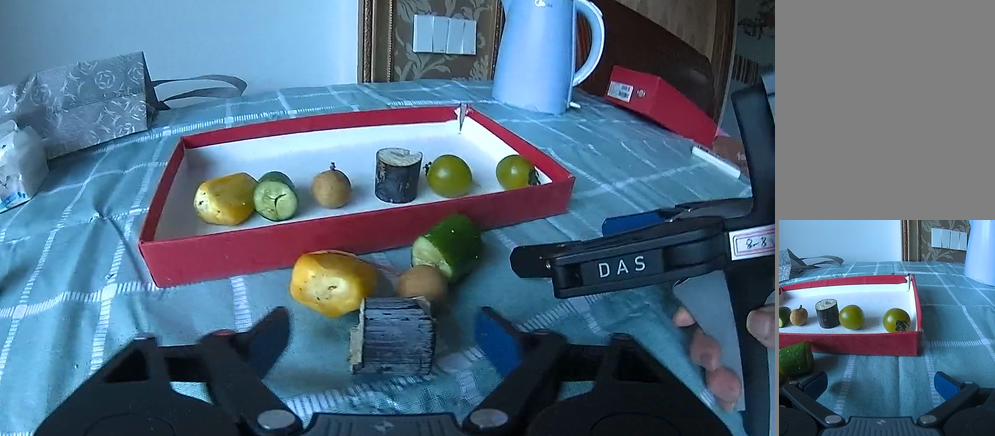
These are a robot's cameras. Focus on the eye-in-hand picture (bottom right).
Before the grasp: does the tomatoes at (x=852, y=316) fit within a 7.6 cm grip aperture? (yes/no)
Yes.
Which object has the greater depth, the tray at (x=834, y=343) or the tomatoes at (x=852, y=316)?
tomatoes
